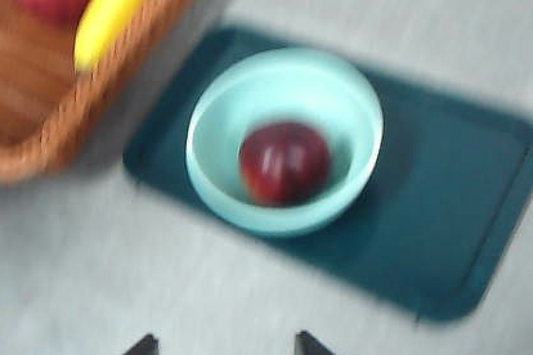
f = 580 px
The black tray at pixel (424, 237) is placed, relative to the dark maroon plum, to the right in this shot.
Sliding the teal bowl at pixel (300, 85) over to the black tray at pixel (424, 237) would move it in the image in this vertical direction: down.
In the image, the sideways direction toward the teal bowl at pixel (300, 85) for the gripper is right.
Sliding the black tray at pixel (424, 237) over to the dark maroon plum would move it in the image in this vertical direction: up.
